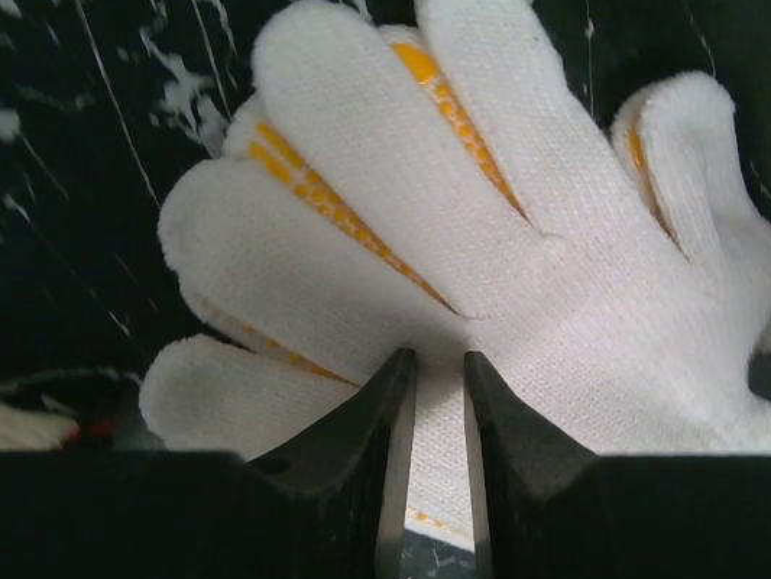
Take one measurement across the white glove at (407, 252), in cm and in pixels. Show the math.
True span ≈ 15.3 cm
Endpoints: (191, 306), (738, 170)
Apparent span = √((738 - 191)² + (306 - 170)²) = 564 px
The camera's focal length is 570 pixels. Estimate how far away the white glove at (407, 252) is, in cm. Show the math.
Distance = focal length · true span / apparent span = 570 · 15.3 / 564 = 15.5 cm
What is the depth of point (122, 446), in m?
0.140
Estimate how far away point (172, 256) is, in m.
0.128
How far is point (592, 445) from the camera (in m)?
0.169
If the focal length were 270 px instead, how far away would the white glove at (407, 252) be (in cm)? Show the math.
Distance = focal length · true span / apparent span = 270 · 15.3 / 564 = 7.3 cm
